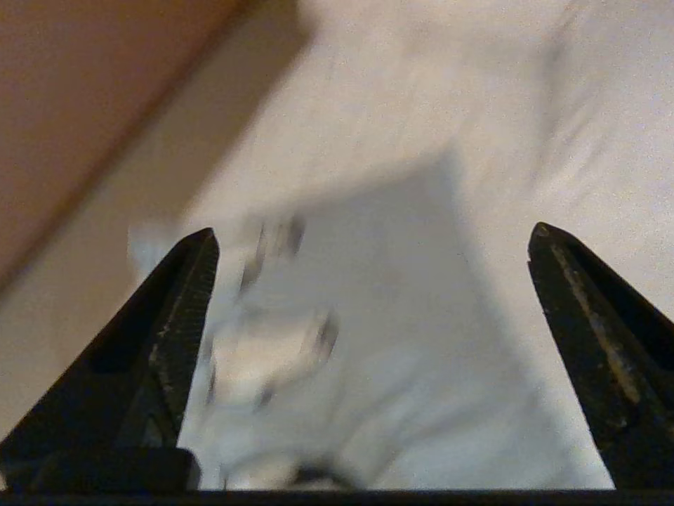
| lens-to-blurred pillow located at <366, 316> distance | 367 millimetres. |
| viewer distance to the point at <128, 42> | 1383 millimetres. |
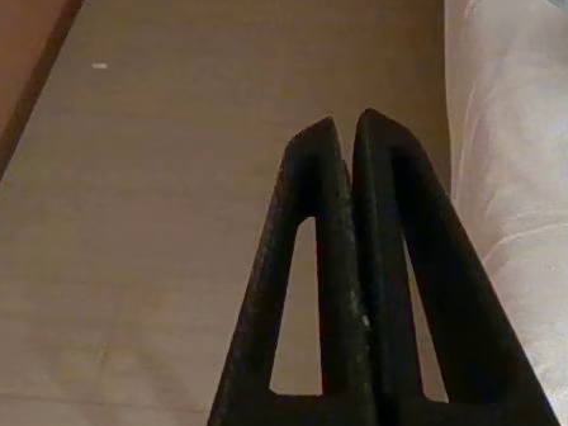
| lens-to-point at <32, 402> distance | 1113 millimetres. |
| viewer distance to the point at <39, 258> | 1268 millimetres. |
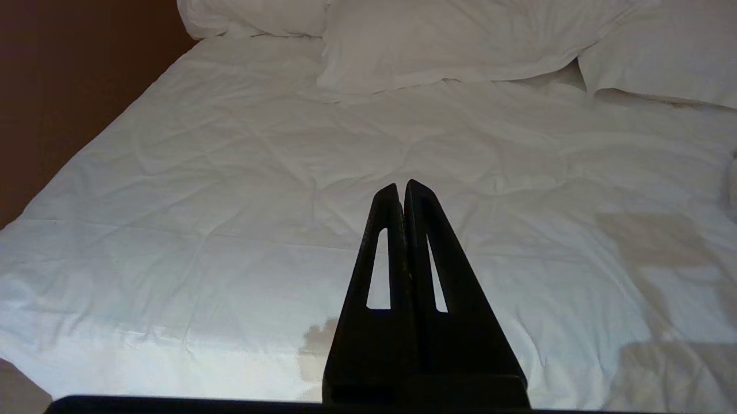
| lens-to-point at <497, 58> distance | 869 millimetres. |
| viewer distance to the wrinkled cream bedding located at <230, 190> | 645 millimetres. |
